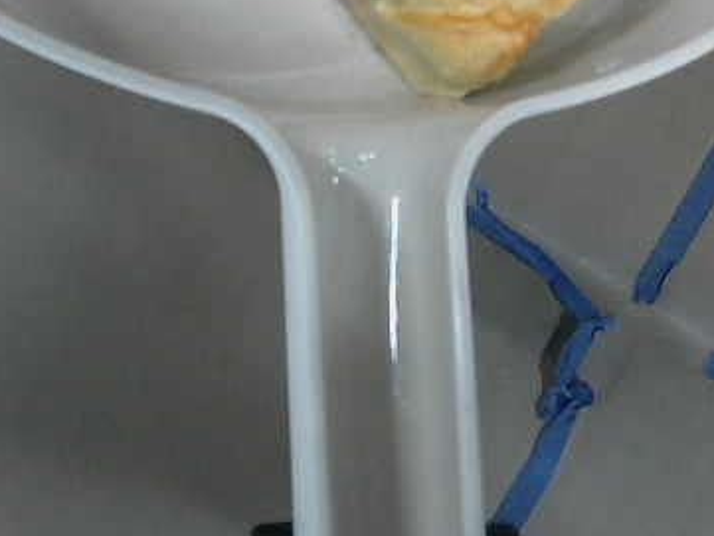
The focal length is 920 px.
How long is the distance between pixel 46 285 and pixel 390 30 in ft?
0.61

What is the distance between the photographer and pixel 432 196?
0.470ft

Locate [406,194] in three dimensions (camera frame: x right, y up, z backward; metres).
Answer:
(0.008, 0.012, -0.145)

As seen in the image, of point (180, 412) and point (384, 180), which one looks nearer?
point (384, 180)

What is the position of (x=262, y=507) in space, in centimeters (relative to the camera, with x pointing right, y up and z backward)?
(-3.4, -8.5, -32.6)

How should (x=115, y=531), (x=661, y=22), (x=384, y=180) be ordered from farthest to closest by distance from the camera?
(x=115, y=531) > (x=661, y=22) > (x=384, y=180)

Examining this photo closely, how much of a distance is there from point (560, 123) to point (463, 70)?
0.17m

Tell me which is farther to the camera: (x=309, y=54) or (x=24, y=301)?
(x=24, y=301)

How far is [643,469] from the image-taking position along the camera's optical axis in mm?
342

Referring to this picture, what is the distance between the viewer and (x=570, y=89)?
15.4 cm

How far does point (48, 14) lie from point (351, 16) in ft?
0.21

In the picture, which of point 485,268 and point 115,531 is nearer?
point 115,531

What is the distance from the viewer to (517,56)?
0.623 feet

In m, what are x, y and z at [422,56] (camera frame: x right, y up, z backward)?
(0.014, 0.044, -0.192)

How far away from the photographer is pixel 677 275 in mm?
351

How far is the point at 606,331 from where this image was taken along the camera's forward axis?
1.133ft

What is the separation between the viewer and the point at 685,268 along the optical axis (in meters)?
0.35

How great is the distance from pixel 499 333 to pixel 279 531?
0.20 meters

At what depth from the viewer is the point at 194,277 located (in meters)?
0.33

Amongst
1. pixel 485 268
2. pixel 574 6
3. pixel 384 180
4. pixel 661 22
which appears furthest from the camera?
pixel 485 268

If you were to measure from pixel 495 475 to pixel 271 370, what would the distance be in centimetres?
8.9

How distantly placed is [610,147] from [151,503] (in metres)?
0.21

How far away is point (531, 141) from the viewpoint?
1.149 ft
